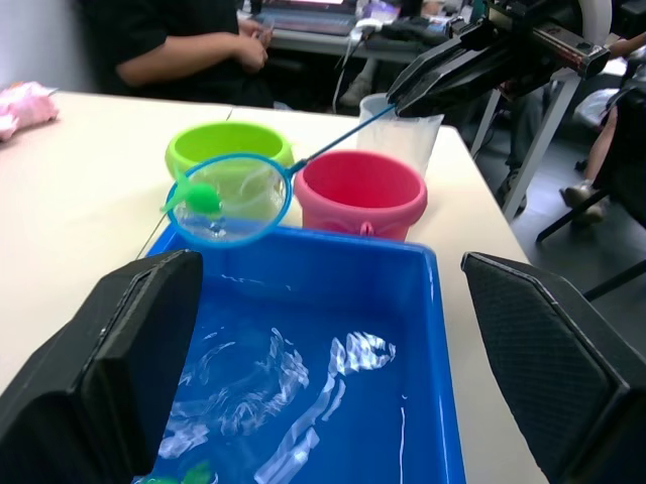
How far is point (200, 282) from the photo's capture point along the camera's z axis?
101mm

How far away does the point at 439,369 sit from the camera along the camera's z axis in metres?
0.19

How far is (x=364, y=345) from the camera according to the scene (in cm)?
27.5

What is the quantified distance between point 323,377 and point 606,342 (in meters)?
0.21

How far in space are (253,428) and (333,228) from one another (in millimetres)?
139

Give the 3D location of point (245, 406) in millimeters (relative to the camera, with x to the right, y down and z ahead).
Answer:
(-45, 96, 232)

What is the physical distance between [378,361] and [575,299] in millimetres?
208

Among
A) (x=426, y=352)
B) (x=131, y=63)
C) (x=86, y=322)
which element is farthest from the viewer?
(x=131, y=63)

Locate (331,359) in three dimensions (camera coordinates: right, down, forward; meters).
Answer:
(0.006, 0.077, 0.264)

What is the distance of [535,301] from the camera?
0.07 m

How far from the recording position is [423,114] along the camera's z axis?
0.751 ft

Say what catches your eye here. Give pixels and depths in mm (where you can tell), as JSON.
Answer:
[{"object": "person", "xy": [192, 45], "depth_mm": 871}, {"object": "clear cup", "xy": [406, 137]}]

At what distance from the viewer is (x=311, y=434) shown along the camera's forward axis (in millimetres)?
221

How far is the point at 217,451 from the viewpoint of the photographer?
21.0 cm

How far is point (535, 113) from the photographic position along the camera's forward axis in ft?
4.89

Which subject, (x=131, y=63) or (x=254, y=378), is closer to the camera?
(x=254, y=378)

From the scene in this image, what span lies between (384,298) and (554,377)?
0.22m

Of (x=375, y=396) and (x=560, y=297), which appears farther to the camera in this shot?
(x=375, y=396)
